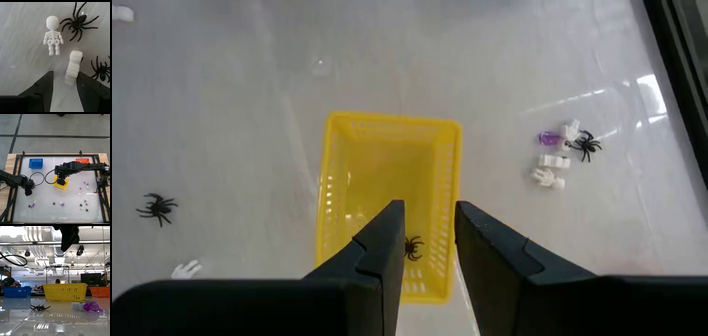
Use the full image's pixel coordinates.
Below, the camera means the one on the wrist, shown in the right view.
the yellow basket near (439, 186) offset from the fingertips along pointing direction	165 mm
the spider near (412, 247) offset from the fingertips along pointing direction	155 mm
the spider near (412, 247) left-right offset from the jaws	8 mm left
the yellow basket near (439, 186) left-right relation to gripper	Right
